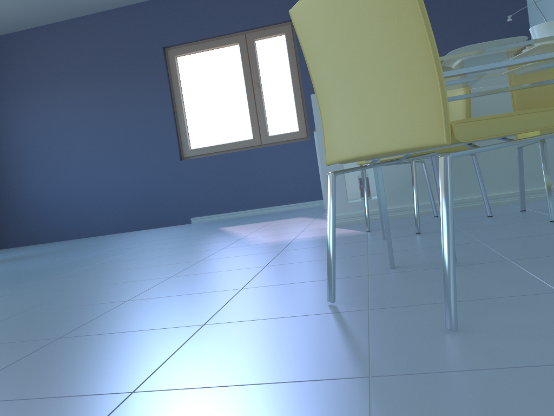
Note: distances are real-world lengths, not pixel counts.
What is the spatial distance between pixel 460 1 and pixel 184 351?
15.8 ft

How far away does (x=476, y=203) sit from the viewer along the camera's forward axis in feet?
8.95

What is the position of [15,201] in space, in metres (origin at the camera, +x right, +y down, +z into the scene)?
(-3.15, -0.08, 5.79)

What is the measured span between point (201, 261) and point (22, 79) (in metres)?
4.66

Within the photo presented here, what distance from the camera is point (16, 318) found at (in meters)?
1.54

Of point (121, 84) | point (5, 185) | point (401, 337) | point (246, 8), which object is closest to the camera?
point (401, 337)

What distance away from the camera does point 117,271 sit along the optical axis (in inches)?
90.5

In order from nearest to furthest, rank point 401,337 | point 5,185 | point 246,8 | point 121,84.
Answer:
point 401,337 → point 246,8 → point 121,84 → point 5,185

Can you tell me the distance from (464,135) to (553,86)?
5.46 feet

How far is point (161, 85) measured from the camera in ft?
17.5

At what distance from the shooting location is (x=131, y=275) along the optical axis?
2091 mm

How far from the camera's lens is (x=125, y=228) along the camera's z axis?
5.55 meters

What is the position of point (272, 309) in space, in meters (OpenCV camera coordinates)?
(-0.01, 0.25, 1.18)

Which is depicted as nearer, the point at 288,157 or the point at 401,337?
the point at 401,337

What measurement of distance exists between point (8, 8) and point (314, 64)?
511 centimetres

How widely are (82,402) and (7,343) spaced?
0.59 meters

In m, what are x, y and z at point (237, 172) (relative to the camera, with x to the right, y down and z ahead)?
(-0.44, -0.39, 5.25)

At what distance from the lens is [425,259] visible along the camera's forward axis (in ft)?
4.97

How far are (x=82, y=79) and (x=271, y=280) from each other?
485 cm

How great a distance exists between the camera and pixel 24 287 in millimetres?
2232

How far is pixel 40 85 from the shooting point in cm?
560

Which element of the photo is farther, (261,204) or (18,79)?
(18,79)

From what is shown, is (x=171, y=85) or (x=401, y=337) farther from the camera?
(x=171, y=85)
